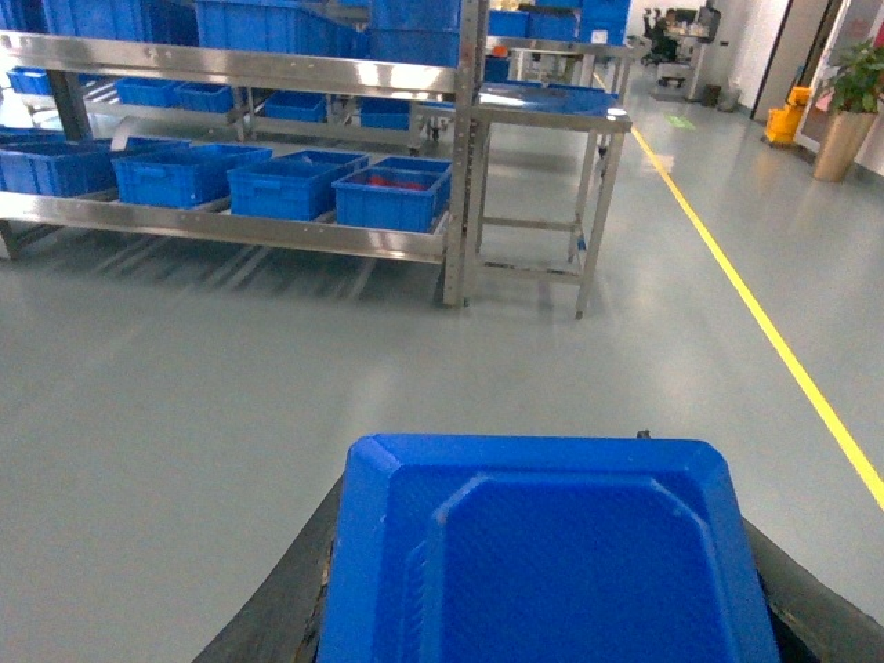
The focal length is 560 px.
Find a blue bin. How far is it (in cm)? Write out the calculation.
Pixel: (434, 511)
Endpoints: (334, 549), (749, 549)
Size in pixels = 749 - 334 = 415 px
Physical size ~ 4.9 cm
Depth = focal length * physical size / size in pixels = 560 * 4.9 / 415 = 6.6 cm
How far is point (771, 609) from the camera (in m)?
0.07
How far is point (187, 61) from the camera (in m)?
1.74
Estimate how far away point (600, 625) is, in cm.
6.2
